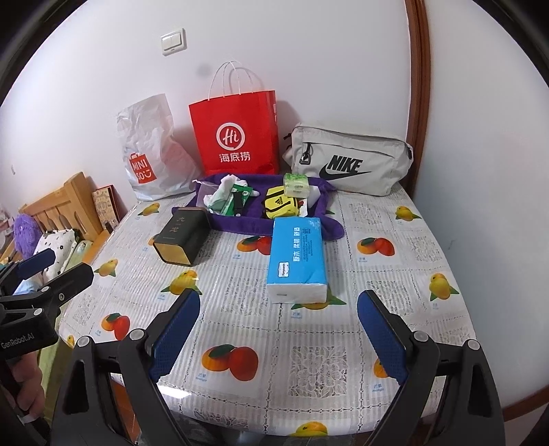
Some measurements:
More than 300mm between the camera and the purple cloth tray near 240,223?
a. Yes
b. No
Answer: a
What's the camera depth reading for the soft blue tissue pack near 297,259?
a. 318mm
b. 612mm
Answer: a
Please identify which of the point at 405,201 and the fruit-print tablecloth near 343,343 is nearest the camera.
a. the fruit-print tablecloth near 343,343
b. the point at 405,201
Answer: a
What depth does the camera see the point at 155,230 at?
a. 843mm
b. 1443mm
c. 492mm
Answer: c
